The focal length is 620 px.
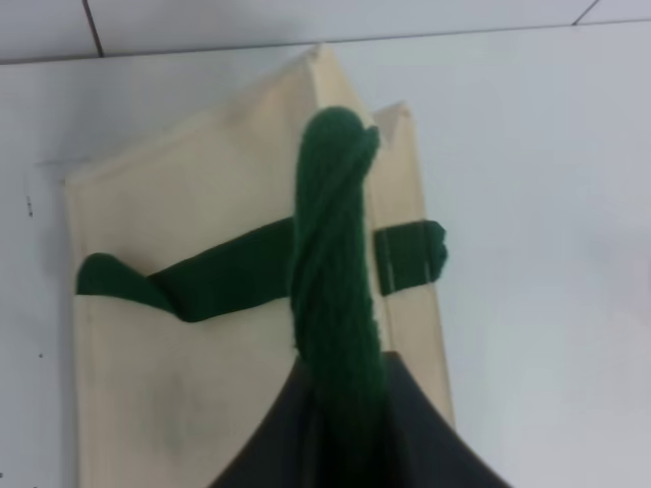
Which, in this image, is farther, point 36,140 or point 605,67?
point 605,67

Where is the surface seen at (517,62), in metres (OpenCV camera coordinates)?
(0.166, -0.153, 0.535)

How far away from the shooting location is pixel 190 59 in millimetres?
490

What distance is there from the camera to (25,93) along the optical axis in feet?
1.529

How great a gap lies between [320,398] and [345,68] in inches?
17.60

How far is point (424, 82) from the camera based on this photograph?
0.518 metres

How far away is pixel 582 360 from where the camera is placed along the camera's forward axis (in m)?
0.491

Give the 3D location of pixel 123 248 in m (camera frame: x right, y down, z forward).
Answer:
(-0.146, 0.006, 0.452)

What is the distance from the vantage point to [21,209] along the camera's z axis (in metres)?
0.449

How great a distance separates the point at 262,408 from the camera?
0.422m

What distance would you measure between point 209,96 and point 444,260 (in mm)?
225

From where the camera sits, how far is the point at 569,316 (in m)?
0.497

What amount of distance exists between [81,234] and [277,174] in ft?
0.485

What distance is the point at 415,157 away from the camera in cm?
50.1

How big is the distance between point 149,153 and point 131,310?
0.389 ft

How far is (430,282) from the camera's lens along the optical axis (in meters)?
0.480

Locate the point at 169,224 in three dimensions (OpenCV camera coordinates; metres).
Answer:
(-0.113, -0.012, 0.454)

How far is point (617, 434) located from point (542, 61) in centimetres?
31.3

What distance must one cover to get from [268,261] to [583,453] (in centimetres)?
28.4
